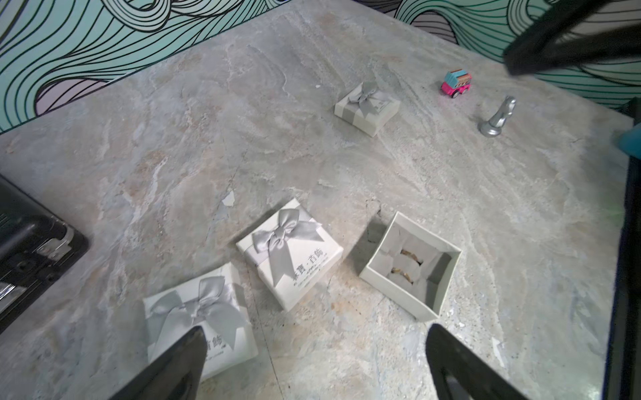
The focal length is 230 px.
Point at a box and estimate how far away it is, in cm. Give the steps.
Position in the image: (410, 267)
Opposite edges: (395, 301), (435, 235)
Apparent span = sqrt((435 - 395)**2 + (301 - 235)**2) = 77 px
Real span ~ 7.7 cm
Depth = focal length * real span / apparent span = 230 * 7.7 / 77 = 23.0 cm
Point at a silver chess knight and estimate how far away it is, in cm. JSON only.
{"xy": [490, 127], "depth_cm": 34.5}
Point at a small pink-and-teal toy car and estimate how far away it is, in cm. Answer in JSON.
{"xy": [455, 86], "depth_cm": 37.9}
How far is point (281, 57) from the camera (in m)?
0.440
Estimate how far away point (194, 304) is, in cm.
18.1
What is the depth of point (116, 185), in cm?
28.2
